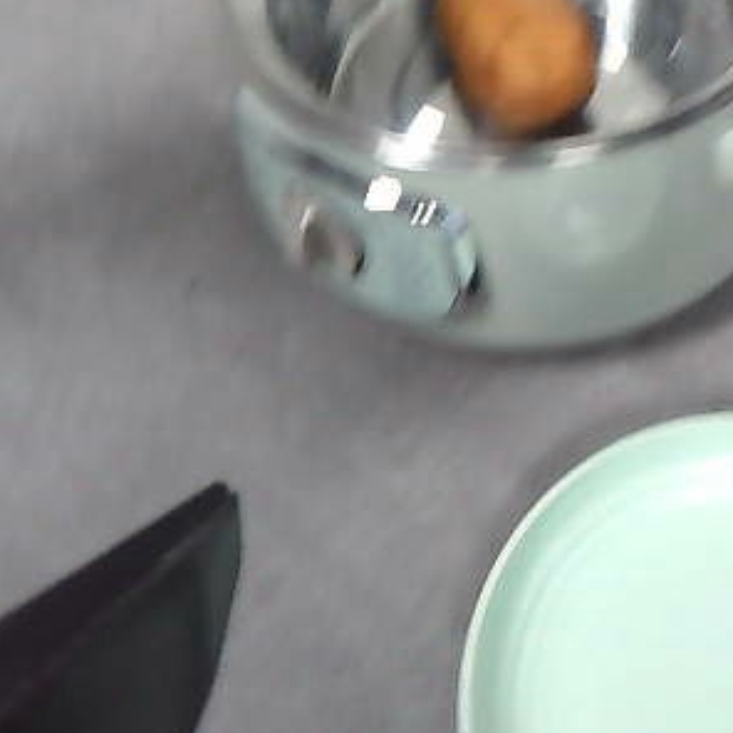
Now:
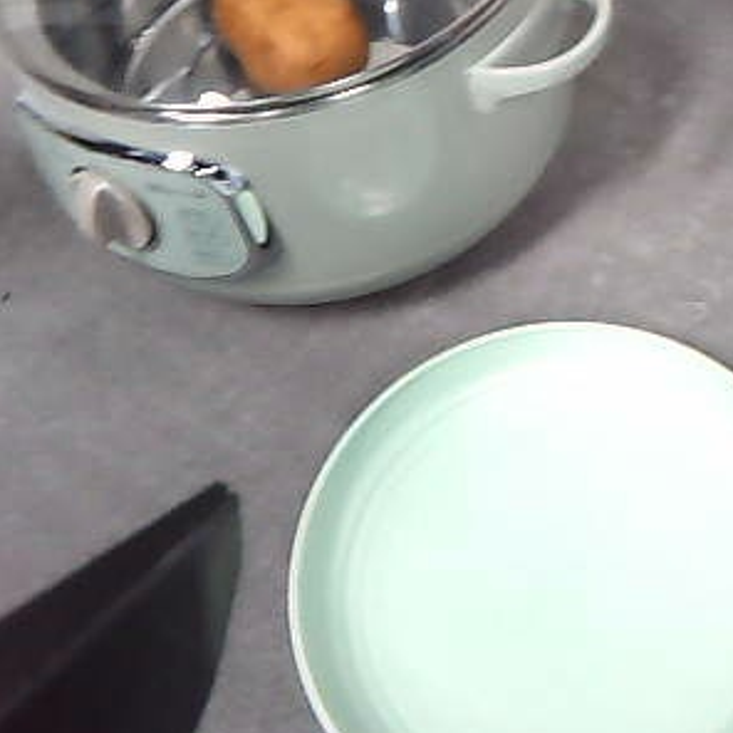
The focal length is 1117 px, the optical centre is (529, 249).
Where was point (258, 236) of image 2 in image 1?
[464, 281]
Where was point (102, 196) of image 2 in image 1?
[314, 216]
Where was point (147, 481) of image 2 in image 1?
[317, 515]
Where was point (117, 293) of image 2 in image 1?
[301, 300]
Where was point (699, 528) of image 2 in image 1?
out of view
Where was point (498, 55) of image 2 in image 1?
out of view
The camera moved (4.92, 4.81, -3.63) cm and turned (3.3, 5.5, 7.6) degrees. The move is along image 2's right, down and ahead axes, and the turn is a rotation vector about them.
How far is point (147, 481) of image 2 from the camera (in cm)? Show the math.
Match in image 1: (317, 515)
Lens distortion: small
Corrected for the turn = (317, 515) rotated by (-3.3, -5.5, -7.6) degrees = (243, 625)
Parallax in y = 625 - 481 = 144 px
Pixels from centre = 625 - 249 = 376 px
Depth = (focal length × move down - pixels from centre × move ahead) / parallax = (1117 × 4.81 - 376 × (-3.63)) / 144 = (5372.77 - (-1364.88)) / 144 = 6737.65 / 144 = 46.8 cm
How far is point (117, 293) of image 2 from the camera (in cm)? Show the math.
Match in image 1: (301, 300)
Lens distortion: small
Corrected for the turn = (301, 300) rotated by (-3.3, -5.5, -7.6) degrees = (199, 405)
Parallax in y = 405 - 293 = 112 px
Pixels from centre = 405 - 249 = 156 px
Depth = (focal length × move down - pixels from centre × move ahead) / parallax = (1117 × 4.81 - 156 × (-3.63)) / 112 = (5372.77 - (-566.28)) / 112 = 5939.05 / 112 = 53.0 cm
